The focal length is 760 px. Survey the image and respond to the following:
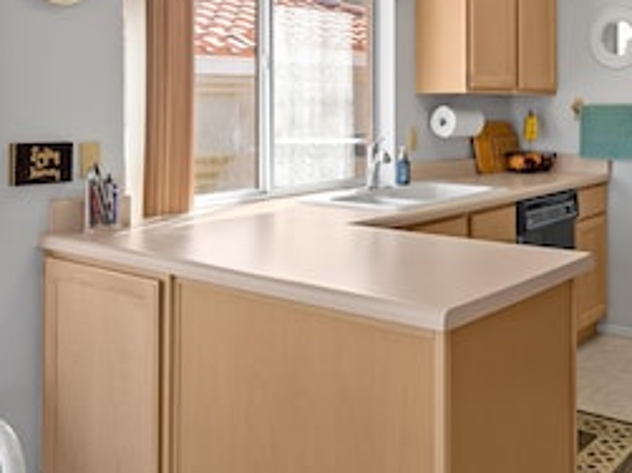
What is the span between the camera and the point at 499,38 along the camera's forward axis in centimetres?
376

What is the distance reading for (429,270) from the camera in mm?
1779

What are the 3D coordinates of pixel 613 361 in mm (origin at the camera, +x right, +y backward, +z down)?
(1490, -3782, 614)

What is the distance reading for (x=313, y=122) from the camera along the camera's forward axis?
11.4 ft

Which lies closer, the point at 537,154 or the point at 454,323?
the point at 454,323

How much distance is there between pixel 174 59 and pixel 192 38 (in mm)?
125

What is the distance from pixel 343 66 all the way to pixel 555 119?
1.44 meters

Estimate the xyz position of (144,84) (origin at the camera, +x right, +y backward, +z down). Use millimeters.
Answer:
(-583, -2692, -538)

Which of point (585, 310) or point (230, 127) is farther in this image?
point (585, 310)

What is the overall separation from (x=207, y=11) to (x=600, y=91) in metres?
2.25

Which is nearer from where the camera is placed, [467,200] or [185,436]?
[185,436]

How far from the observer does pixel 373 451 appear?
1634 millimetres

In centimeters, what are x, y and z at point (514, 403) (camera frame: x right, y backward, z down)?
(44, -169, 36)

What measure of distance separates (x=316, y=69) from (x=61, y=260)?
1.50 meters

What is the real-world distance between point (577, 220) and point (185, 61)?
215 cm

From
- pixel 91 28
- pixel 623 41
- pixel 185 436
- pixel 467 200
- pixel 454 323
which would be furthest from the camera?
pixel 623 41

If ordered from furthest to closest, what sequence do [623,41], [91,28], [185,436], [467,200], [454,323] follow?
[623,41]
[467,200]
[91,28]
[185,436]
[454,323]

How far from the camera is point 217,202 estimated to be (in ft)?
10.2

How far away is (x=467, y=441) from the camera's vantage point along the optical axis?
156cm

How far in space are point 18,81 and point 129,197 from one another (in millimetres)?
530

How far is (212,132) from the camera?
3080 mm

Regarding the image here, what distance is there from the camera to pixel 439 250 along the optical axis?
2.01 meters

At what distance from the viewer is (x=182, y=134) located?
2818 mm
